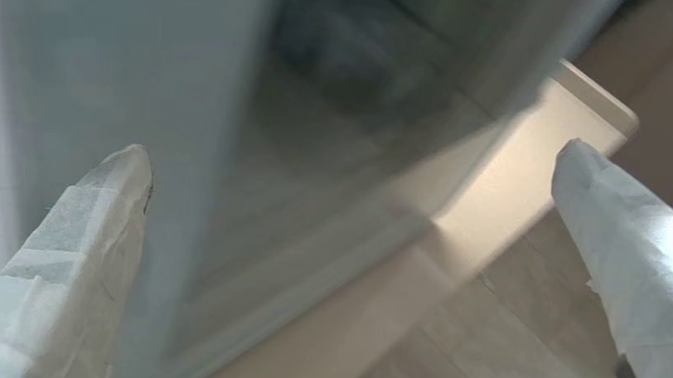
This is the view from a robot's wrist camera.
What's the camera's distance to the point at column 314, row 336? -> Approximately 40.8 cm.
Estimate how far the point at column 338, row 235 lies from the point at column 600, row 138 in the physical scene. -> Approximately 50.7 cm.
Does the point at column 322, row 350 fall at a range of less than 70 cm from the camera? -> Yep.
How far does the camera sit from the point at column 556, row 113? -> Approximately 79.5 cm.
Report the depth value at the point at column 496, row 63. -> Approximately 44.1 cm.
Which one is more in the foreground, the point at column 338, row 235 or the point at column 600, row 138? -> The point at column 338, row 235.
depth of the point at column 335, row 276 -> Approximately 45.0 cm.
